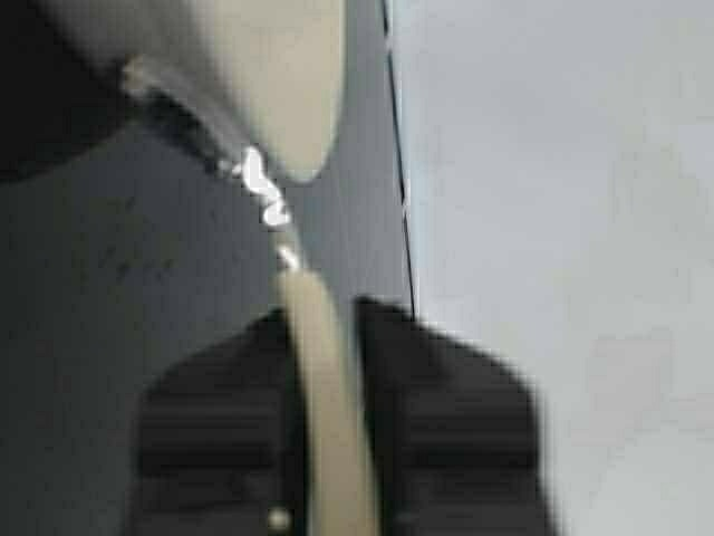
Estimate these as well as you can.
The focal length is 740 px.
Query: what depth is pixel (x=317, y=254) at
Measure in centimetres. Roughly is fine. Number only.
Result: 39
